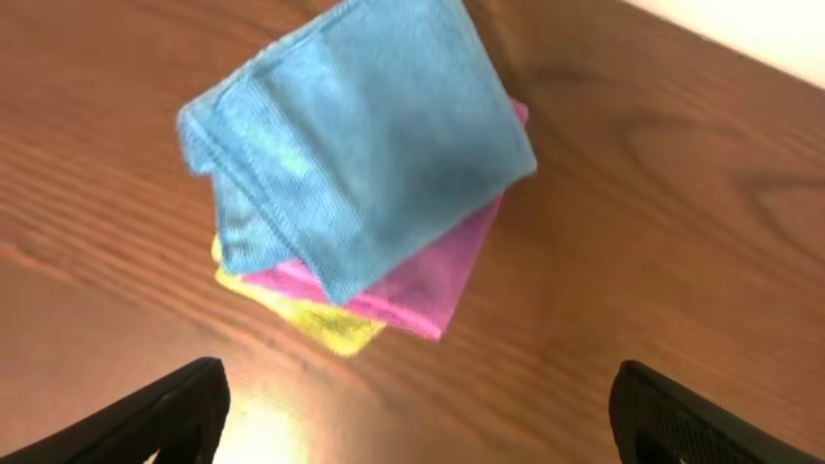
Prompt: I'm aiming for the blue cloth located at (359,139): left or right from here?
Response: Left

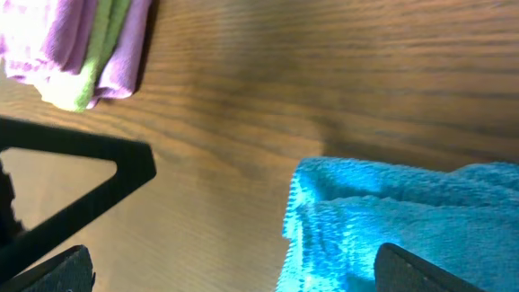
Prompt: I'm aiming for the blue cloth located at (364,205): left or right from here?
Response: Right

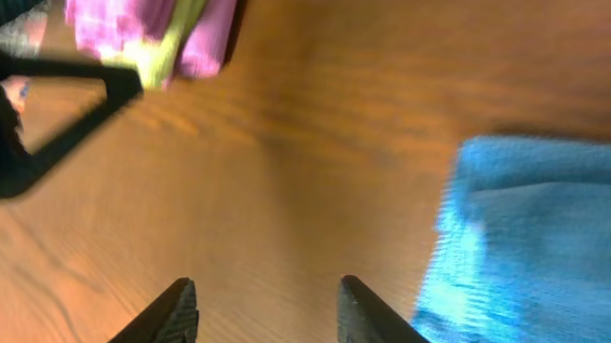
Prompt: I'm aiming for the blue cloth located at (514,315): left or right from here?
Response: Right

